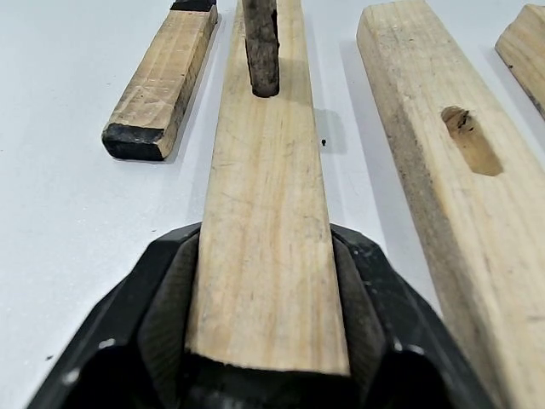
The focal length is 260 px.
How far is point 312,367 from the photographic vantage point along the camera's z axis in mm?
62

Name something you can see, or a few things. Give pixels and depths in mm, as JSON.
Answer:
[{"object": "leg", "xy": [267, 195], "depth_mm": 88}]

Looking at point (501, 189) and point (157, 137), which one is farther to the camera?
point (157, 137)

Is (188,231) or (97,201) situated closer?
(188,231)

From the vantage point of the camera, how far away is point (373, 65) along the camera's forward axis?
0.13m

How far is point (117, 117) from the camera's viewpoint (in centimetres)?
11.2

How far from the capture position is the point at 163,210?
10.1 centimetres

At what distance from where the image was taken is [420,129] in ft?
0.32

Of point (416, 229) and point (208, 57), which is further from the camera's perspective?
point (208, 57)

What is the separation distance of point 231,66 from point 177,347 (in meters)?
0.12

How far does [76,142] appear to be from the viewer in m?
0.12

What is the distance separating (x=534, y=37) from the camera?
0.450 feet

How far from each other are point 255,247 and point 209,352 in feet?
0.10

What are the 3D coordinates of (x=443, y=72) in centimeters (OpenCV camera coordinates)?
(7.5, -6.5, 11.4)

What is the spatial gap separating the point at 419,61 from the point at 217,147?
10.1 centimetres

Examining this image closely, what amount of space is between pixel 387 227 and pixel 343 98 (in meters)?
0.08

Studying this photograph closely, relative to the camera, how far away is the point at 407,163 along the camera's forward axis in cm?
10.4

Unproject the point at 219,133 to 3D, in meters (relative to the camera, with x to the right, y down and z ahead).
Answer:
(-0.022, -0.034, 0.104)
